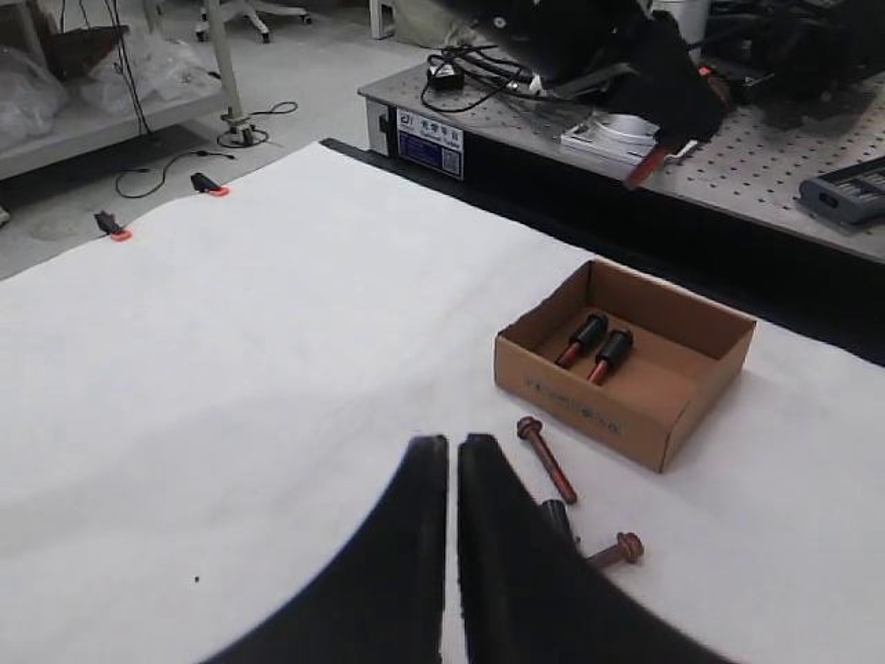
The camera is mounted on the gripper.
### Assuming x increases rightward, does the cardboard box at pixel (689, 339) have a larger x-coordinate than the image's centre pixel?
yes

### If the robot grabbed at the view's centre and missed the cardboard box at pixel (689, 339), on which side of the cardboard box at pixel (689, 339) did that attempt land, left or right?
left

